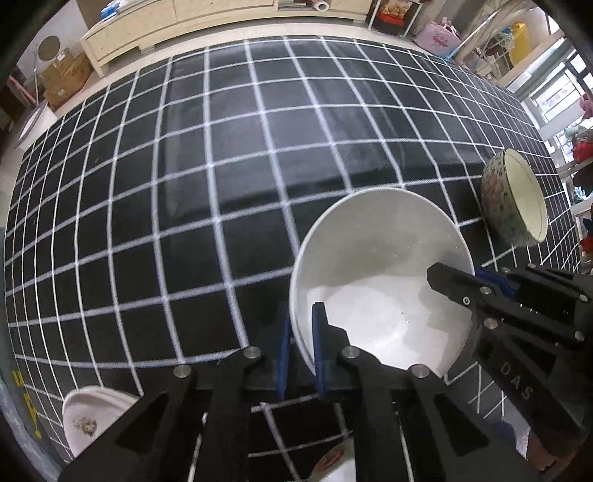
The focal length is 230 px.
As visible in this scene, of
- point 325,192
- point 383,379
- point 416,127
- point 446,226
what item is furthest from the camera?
point 416,127

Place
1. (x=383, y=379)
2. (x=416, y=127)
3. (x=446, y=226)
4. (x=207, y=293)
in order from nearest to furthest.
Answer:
1. (x=383, y=379)
2. (x=446, y=226)
3. (x=207, y=293)
4. (x=416, y=127)

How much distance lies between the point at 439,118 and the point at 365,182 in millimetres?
153

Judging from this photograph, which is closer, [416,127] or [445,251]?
[445,251]

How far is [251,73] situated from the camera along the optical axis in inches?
6.98

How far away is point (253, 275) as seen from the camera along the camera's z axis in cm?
14.3

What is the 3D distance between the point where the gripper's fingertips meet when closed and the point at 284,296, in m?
0.017

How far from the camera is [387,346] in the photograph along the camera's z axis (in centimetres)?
13.3

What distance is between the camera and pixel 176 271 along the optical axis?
0.138 meters

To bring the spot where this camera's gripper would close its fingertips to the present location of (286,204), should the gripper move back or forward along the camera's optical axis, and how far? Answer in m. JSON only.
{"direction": "forward", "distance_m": 0.024}

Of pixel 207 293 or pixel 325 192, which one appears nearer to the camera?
pixel 207 293

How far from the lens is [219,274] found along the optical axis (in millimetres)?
141

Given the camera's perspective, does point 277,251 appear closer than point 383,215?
No

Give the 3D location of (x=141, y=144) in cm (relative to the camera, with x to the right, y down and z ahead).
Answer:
(-14.2, -9.5, 15.2)

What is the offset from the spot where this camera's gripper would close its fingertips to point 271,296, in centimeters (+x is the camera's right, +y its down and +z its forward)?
(-1.7, -0.4, 1.2)

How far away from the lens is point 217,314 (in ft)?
0.447

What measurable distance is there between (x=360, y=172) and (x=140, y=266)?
0.594 ft

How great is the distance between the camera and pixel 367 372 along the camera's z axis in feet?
0.211

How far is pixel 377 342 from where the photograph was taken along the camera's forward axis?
135mm

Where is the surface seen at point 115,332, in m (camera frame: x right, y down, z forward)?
(-0.141, 0.064, 0.122)

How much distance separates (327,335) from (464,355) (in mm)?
161

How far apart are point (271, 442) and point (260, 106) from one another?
272 millimetres

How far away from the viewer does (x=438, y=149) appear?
0.184 metres

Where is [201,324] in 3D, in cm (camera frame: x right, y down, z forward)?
(-6.5, 5.0, 13.3)

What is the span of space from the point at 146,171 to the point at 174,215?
0.053 m

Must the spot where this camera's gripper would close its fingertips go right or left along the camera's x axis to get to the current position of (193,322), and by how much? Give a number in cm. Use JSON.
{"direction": "left", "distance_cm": 7.0}

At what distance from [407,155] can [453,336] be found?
0.154m
